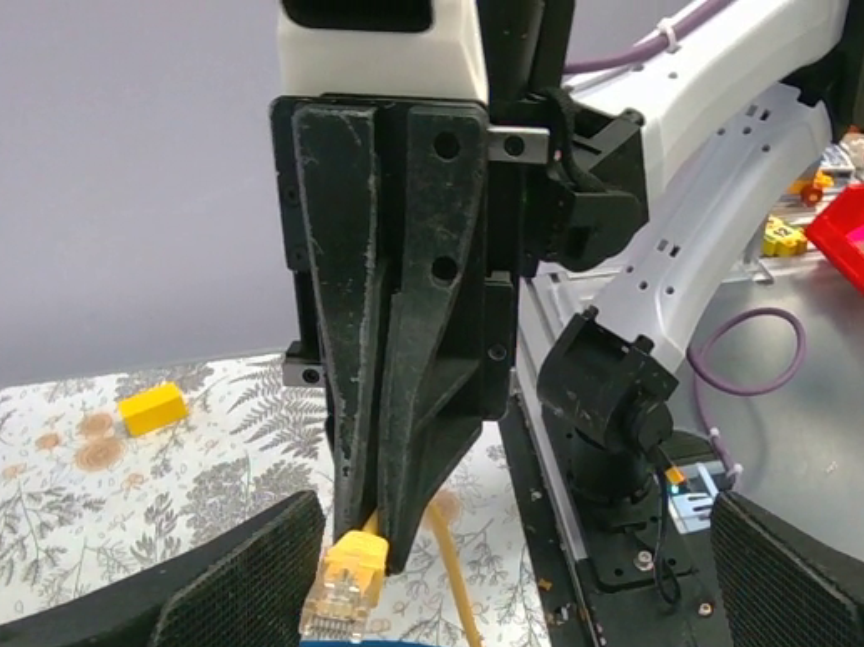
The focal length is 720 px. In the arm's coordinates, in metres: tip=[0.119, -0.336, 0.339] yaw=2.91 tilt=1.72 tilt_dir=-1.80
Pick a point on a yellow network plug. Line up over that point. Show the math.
Yellow network plug: pixel (346, 589)
Where the gripper would land: below the picture
Error right in the picture ≈ -0.035 m
Error up in the picture ≈ -0.017 m (measured parallel to the ground, though from here the point appears above the landing spot)
Picture right, in the arm's axes = (cos(yaw), sin(yaw)) = (cos(2.91), sin(2.91)) = (-0.973, 0.230)
Picture up, in the arm's axes = (-sin(yaw), cos(yaw)) = (-0.230, -0.973)
Move = error right × picture right + error up × picture up = -0.035 × (-0.973, 0.230) + (-0.017) × (-0.230, -0.973) = (0.038, 0.008) m
New position = tip + move = (0.119, -0.336) + (0.038, 0.008) = (0.157, -0.328) m
Distance to move = √(0.038² + 0.008²) = 0.039 m
Lined up to begin with (within 0.02 m)? 0.039 ≥ 0.02, so no
